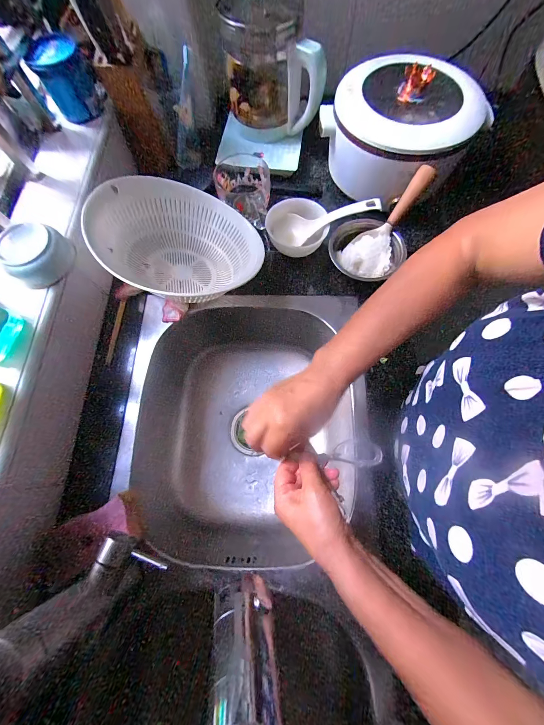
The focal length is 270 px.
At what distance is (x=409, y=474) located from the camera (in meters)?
0.310

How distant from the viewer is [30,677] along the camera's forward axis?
8.30 inches

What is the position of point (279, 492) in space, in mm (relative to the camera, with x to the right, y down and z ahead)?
(9, 155, 323)

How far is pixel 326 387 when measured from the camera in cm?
30.3

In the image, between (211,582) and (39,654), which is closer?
(39,654)

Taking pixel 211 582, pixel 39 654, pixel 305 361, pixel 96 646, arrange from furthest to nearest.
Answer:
pixel 305 361 → pixel 211 582 → pixel 96 646 → pixel 39 654

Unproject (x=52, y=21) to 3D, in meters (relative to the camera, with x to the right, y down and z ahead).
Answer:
(-0.375, -0.582, 0.464)

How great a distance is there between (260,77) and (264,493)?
81.8cm

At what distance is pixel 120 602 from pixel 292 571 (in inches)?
8.63

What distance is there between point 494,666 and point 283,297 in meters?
0.503

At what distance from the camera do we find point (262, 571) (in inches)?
15.10

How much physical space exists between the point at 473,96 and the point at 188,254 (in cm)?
57.0

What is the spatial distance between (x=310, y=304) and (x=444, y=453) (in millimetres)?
334

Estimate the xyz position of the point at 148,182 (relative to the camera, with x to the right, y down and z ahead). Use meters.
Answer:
(-0.217, -0.315, 0.477)

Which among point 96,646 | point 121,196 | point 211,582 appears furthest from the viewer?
point 121,196

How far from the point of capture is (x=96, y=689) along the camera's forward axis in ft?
0.726

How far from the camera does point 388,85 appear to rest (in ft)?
1.553

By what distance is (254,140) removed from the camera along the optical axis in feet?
2.016

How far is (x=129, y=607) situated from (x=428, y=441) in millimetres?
368

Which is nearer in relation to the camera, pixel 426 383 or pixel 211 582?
pixel 426 383

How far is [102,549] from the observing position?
31.5 cm

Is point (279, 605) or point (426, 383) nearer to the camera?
point (426, 383)

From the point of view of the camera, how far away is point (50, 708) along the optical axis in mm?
199
